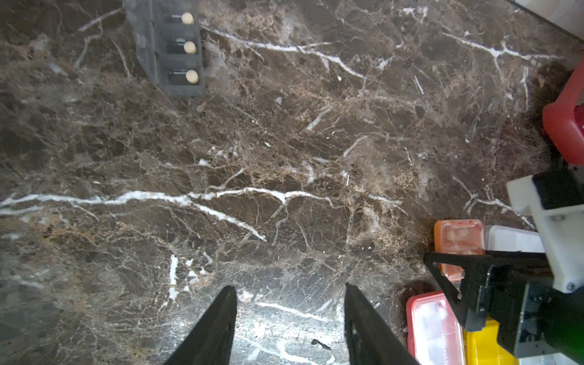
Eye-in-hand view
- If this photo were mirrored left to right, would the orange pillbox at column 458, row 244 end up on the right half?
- No.
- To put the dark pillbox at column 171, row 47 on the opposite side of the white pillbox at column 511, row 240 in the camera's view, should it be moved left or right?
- Right.
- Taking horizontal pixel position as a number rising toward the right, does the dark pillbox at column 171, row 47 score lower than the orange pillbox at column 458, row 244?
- Yes.
